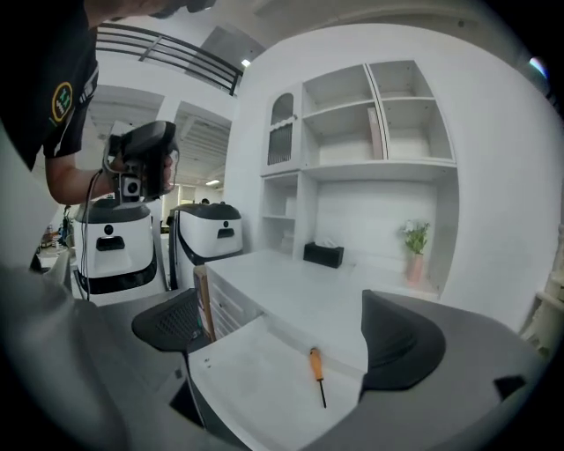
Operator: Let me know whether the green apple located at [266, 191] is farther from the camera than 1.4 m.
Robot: This image doesn't seem to have a green apple in it.
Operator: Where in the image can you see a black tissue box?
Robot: [323, 255]
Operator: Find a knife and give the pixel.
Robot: No knife in view, so I can't say.
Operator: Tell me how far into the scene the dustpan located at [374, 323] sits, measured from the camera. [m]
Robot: I can't spot any dustpan.
